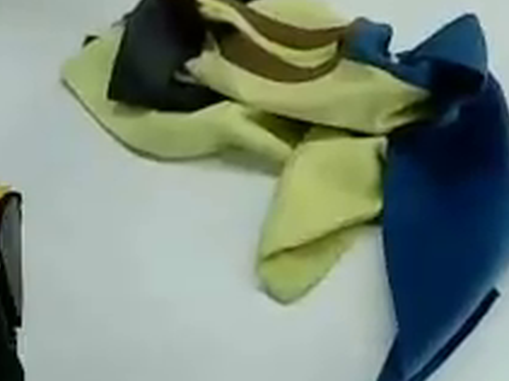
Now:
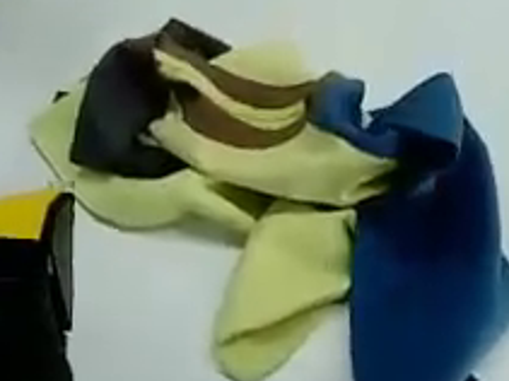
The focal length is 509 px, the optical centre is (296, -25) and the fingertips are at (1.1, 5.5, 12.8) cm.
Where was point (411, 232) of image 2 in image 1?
[437, 158]
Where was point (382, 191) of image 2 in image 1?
[413, 119]
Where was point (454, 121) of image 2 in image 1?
[480, 57]
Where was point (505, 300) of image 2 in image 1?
out of view
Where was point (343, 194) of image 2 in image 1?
[378, 121]
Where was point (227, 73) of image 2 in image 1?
[263, 16]
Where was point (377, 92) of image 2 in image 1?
[402, 37]
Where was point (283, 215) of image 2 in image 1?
[319, 143]
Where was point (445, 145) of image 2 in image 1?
[474, 75]
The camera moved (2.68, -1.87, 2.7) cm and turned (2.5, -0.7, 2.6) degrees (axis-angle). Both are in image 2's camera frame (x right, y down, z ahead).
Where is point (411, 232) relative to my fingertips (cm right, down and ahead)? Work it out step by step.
Match in image 1: (437, 158)
Lens distortion: too large to triangulate
Depth by eye ≈ 21.3 cm
Right of the camera ≈ 5.4 cm
Down from the camera ≈ 12.1 cm
Offset = (right, down, depth) - fingertips = (5.4, 12.1, 21.3) - (1.1, 5.5, 12.8) = (4.3, 6.6, 8.5) cm
Between the fingers? no
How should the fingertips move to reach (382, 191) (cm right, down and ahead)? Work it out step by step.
Match in image 1: (413, 119)
Lens distortion: too large to triangulate
Depth by eye ≈ 22.6 cm
Right of the camera ≈ 4.1 cm
Down from the camera ≈ 10.4 cm
Offset = (right, down, depth) - fingertips = (4.1, 10.4, 22.6) - (1.1, 5.5, 12.8) = (3.0, 4.9, 9.8) cm
Between the fingers? no
